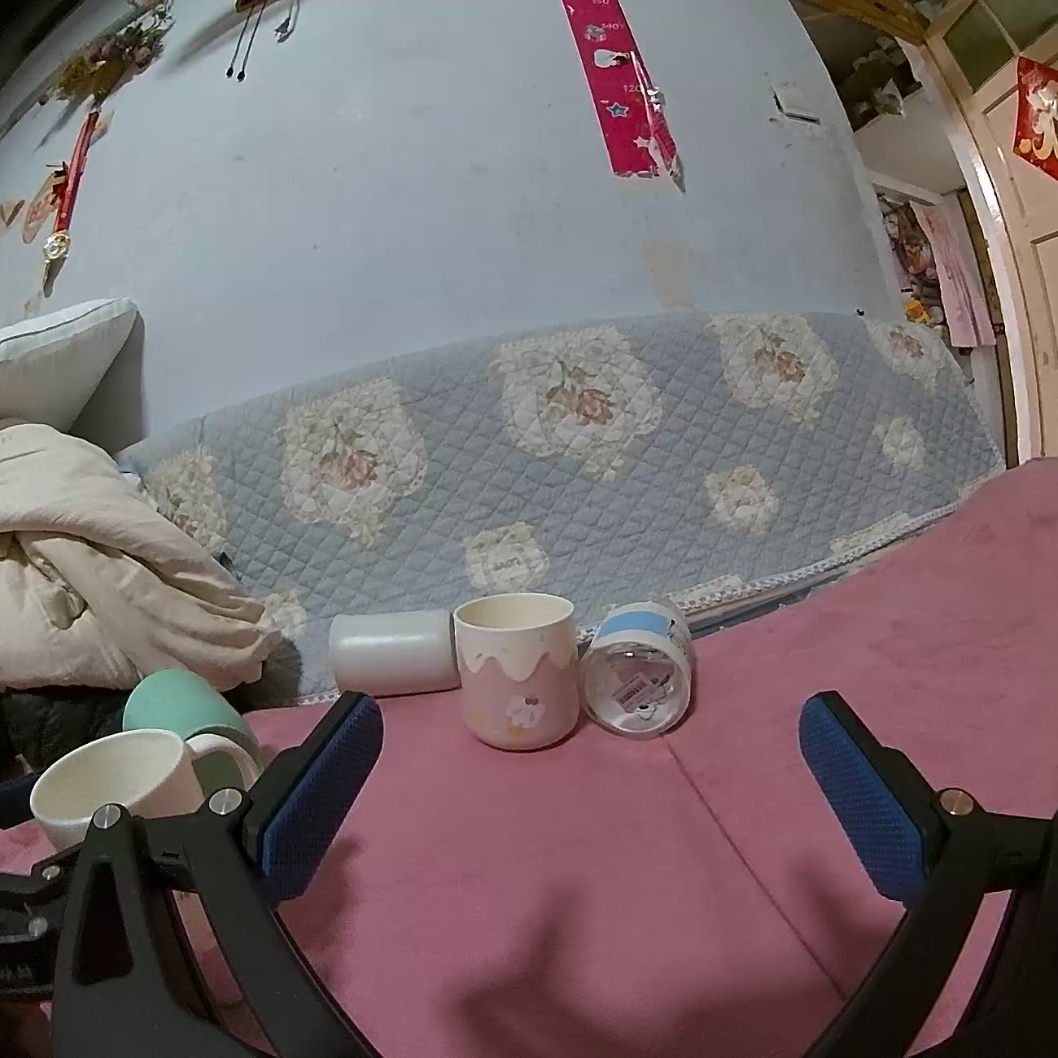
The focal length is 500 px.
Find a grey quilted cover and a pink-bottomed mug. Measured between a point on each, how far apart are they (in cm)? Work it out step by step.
Grey quilted cover: pixel (704, 461), depth ≈ 58.3 cm
Pink-bottomed mug: pixel (513, 640), depth ≈ 29.1 cm
Gap across the image ≈ 24.1 cm
Depth gap = 58.3 - 29.1 = 29.2 cm
Straight-line distance = √(gap across the image² + depth gap²) = √(24.1² + 29.2²) = 37.9 cm
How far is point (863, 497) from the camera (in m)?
0.59
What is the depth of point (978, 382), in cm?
220.1
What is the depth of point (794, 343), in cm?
62.3
